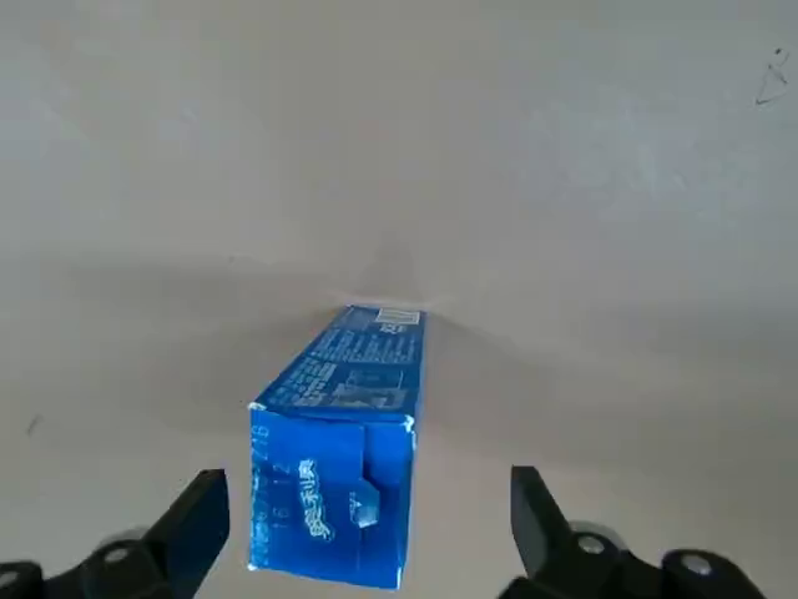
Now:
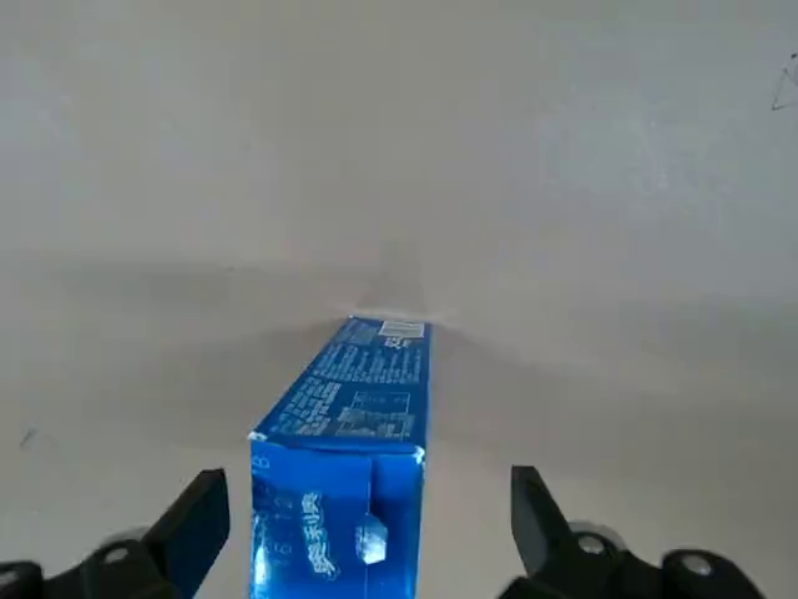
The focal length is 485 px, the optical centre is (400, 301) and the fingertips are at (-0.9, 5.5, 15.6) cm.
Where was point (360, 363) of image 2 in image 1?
[356, 346]
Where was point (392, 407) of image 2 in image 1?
[385, 383]
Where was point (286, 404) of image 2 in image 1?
[284, 380]
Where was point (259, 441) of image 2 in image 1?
[259, 410]
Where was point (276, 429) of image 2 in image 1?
[274, 401]
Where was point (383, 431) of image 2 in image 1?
[376, 404]
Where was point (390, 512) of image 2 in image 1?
[382, 477]
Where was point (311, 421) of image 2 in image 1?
[307, 395]
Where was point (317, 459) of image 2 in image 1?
[313, 427]
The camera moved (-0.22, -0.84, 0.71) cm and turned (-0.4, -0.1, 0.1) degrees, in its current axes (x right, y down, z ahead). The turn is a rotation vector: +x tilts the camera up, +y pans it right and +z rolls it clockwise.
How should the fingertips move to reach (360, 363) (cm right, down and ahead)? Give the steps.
Match in image 1: (356, 346)
Lens distortion: small
Corrected for the turn = (356, 346) rotated by (0.4, 0.1, -0.1) degrees = (357, 343)
Parallax in y = 343 − 363 = -20 px
Pixels from centre = 343 − 301 = 42 px
Depth = (focal length × move down − pixels from centre × move ahead) / parallax = (485 × (-0.84) − 42 × 0.71) / (-20) = (-407.4 − 29.82) / (-20) = -437.22 / (-20) = 21.9 cm
Right of the camera = (x − centre x) × depth / focal length = (360 − 400) × 21.9 / 485 = -1.8 cm
Down from the camera = (y − centre y) × depth / focal length = (363 − 301) × 21.9 / 485 = 2.8 cm
From the fingertips = (right, down, depth) − fingertips = (-1.8, 2.8, 21.9) − (-0.9, 5.5, 15.6) = (-0.9, -2.7, 6.3) cm
Is that point where the fingertips would close? no
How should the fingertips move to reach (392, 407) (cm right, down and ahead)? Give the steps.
Match in image 1: (385, 383)
Lens distortion: small
Corrected for the turn = (385, 383) rotated by (0.4, 0.1, -0.1) degrees = (386, 380)
Parallax in y = 380 − 407 = -27 px
Pixels from centre = 380 − 301 = 79 px
Depth = (focal length × move down − pixels from centre × move ahead) / parallax = (485 × (-0.84) − 79 × 0.71) / (-27) = (-407.4 − 56.09) / (-27) = -463.49 / (-27) = 17.2 cm
Right of the camera = (x − centre x) × depth / focal length = (392 − 400) × 17.2 / 485 = -0.3 cm
Down from the camera = (y − centre y) × depth / focal length = (407 − 301) × 17.2 / 485 = 3.8 cm
From the fingertips = (right, down, depth) − fingertips = (-0.3, 3.8, 17.2) − (-0.9, 5.5, 15.6) = (0.6, -1.7, 1.6) cm
Is that point where the fingertips would close? no
